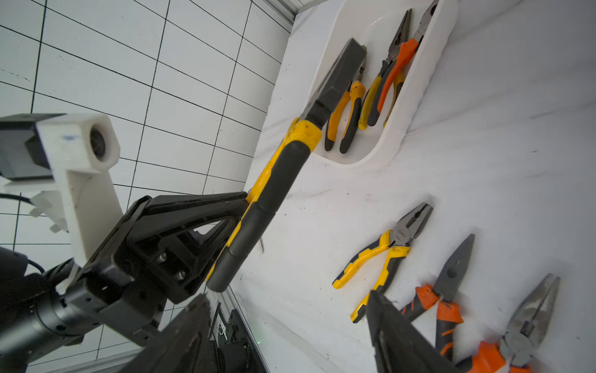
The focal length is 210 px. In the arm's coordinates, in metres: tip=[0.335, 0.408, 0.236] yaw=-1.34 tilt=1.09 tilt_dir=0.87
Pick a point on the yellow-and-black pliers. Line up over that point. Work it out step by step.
Yellow-and-black pliers: at (394, 241)
Going straight down, the gripper lands at: (434, 281)
Offset right in the picture ≈ -0.036 m
Offset up in the picture ≈ 0.041 m
Picture right, in the arm's axes = (cos(yaw), sin(yaw)) = (cos(-1.34), sin(-1.34)) = (0.229, -0.973)
Picture up, in the arm's axes = (-sin(yaw), cos(yaw)) = (0.973, 0.229)
Move = offset right × picture right + offset up × picture up = -0.036 × (0.229, -0.973) + 0.041 × (0.973, 0.229) = (0.032, 0.044) m
Goal = tip + move = (0.335, 0.408) + (0.032, 0.044) = (0.367, 0.452) m
Distance to move = √(0.032² + 0.044²) = 0.054 m
Lined up before the move (within 0.02 m)? 0.054 ≥ 0.02, so no
